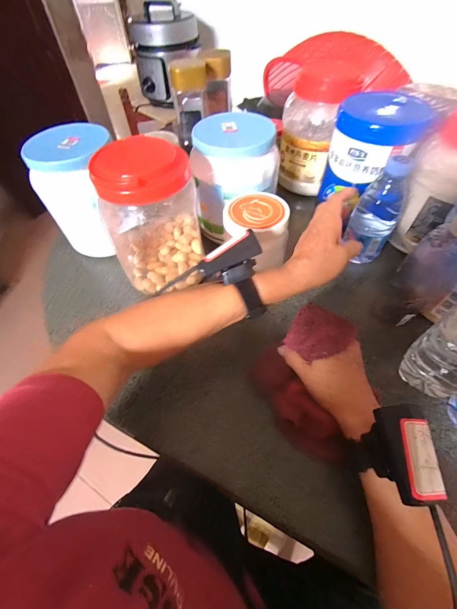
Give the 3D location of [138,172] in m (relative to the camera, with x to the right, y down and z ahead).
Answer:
(-0.101, -0.148, 0.305)

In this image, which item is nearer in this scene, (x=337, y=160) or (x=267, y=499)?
(x=267, y=499)

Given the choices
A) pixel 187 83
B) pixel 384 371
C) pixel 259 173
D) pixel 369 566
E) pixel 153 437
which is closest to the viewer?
pixel 369 566

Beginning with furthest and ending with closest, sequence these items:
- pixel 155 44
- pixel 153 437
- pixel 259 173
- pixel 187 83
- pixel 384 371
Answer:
pixel 155 44 → pixel 187 83 → pixel 259 173 → pixel 384 371 → pixel 153 437

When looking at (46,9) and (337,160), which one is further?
(46,9)

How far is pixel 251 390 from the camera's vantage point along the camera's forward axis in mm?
339

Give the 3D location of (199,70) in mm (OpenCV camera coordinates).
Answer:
(-51, -412, 479)

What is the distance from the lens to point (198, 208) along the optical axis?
17.88 inches

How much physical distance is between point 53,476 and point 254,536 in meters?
0.89

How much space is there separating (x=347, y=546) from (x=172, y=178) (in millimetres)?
420

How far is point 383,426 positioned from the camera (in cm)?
23.4

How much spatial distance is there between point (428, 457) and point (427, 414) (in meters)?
0.14

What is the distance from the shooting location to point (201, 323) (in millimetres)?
287

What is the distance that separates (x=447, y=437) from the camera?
30.9cm

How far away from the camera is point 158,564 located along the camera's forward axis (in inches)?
9.55

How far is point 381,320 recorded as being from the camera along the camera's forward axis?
1.295 feet

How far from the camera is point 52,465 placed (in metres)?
0.19

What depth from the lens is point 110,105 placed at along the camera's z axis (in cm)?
181.5

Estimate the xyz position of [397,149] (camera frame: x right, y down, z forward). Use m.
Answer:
(0.237, -0.217, 0.382)

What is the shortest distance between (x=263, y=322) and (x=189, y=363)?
122 millimetres

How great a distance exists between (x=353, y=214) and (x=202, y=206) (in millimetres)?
241

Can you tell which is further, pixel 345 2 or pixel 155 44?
pixel 345 2

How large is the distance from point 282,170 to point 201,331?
0.44m
